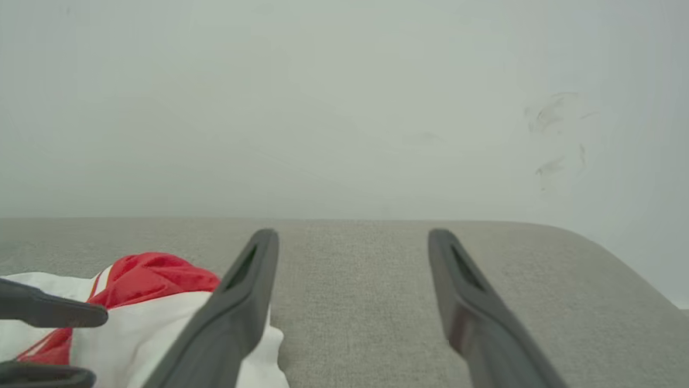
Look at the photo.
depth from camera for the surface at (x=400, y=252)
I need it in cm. The z-distance from the camera to the surface at (x=400, y=252) is 40.4 centimeters.
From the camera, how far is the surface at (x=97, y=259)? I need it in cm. The estimated depth of the surface at (x=97, y=259) from the camera is 37.2 centimeters.
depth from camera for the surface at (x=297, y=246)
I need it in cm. Seen from the camera, the surface at (x=297, y=246) lies at a depth of 40.7 centimeters.
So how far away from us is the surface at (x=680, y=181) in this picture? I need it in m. In camera coordinates, the surface at (x=680, y=181) has a depth of 0.652 meters.
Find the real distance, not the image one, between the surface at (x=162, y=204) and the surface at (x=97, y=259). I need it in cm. The 3D distance between the surface at (x=162, y=204) and the surface at (x=97, y=259) comes to 30.5 centimeters.
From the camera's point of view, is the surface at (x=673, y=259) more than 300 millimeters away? Yes.
